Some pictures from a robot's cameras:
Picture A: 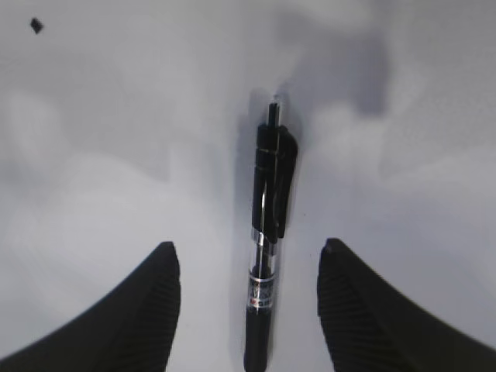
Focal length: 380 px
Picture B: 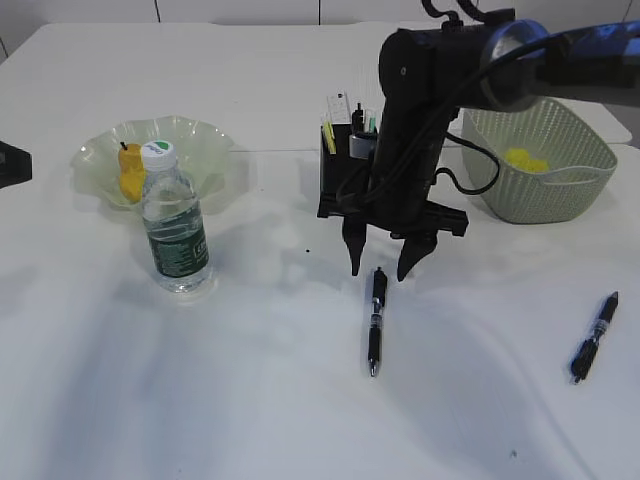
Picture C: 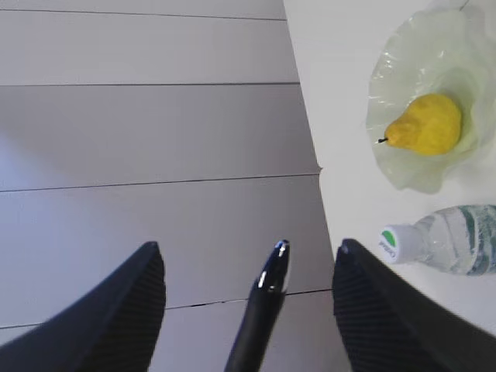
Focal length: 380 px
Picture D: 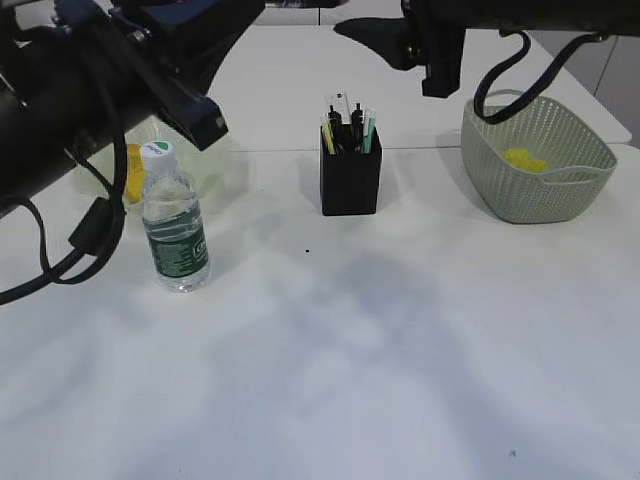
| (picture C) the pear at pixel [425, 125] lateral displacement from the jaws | 0.22 m to the right |
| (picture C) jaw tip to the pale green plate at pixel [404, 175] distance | 0.45 m |
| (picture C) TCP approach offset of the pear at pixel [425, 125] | 0.33 m |
